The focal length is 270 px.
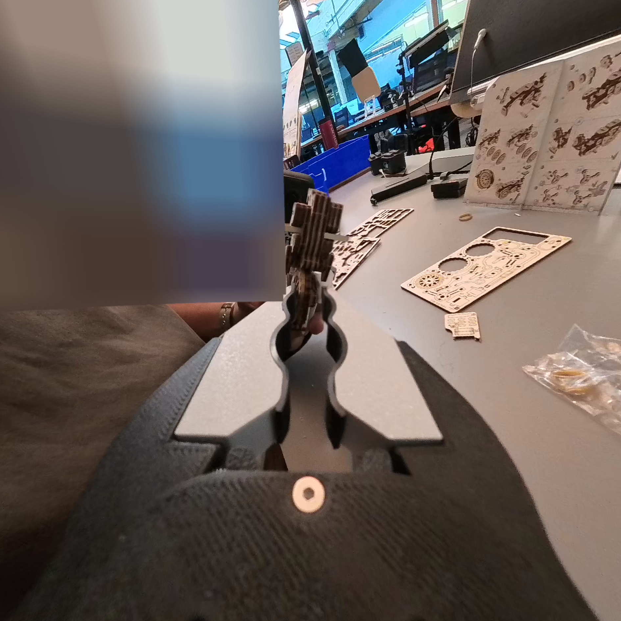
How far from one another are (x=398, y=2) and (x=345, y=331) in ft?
25.533

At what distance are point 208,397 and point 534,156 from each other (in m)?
0.486

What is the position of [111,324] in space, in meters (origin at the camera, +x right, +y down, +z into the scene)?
(-0.155, 0.011, 0.206)

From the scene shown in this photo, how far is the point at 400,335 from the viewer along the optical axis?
28.6cm

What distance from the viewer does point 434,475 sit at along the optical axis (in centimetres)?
5.6

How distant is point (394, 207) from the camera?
0.603m

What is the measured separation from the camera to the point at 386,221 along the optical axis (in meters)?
0.547

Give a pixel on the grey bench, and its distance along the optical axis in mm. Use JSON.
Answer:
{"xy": [507, 337], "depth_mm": 234}

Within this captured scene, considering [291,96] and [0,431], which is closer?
[0,431]

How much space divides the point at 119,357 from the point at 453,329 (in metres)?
0.286

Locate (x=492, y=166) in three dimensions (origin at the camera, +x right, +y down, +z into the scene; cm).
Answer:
(27.0, -21.4, 39.5)

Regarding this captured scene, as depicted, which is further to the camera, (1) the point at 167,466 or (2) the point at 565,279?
(2) the point at 565,279

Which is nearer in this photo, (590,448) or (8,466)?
(8,466)

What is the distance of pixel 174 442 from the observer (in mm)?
62

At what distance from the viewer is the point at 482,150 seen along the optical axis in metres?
0.400

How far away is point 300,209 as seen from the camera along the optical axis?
14.0 cm

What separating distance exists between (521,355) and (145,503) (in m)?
0.262

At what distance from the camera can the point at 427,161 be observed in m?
0.779
